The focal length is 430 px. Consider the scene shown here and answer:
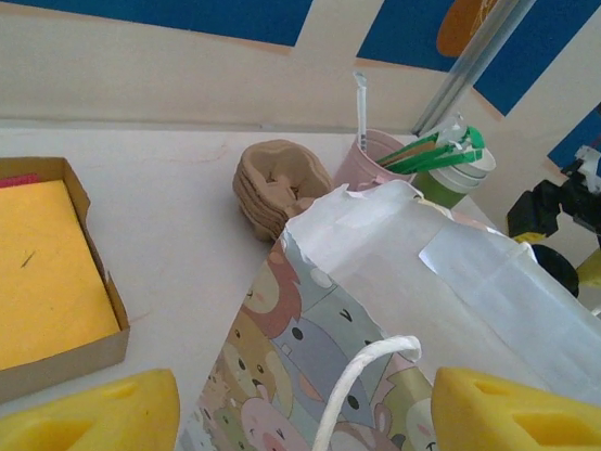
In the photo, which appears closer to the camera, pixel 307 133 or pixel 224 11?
pixel 224 11

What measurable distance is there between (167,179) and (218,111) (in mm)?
185

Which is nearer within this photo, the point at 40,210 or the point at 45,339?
the point at 45,339

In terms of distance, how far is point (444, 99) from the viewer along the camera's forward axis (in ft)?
2.94

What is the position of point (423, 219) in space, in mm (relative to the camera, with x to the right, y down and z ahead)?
(70, -3, 243)

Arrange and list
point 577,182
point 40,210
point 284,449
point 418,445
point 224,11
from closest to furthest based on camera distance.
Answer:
point 418,445
point 284,449
point 40,210
point 577,182
point 224,11

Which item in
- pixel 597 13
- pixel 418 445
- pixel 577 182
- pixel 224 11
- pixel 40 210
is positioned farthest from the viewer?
pixel 597 13

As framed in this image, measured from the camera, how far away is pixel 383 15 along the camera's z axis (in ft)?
2.23

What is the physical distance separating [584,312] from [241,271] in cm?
34.4

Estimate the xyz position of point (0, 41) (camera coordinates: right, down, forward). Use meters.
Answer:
(-0.329, -0.202, 0.464)

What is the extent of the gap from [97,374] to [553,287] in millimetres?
346

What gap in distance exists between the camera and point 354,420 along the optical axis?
172 mm

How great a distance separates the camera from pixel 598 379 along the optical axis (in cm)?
21.8

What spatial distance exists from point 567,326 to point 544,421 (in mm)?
182

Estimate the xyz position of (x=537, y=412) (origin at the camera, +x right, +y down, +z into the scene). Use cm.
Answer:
(3.9, 3.1, 6.9)

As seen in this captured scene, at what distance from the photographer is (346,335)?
0.17 metres

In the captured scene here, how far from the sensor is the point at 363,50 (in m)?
0.71

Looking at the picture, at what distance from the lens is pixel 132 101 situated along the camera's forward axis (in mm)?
592

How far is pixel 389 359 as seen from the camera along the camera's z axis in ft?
0.50

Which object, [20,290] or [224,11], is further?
[224,11]

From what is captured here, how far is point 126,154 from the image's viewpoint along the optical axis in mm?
542

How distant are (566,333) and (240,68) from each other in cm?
55.2

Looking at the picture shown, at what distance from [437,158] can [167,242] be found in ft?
1.07
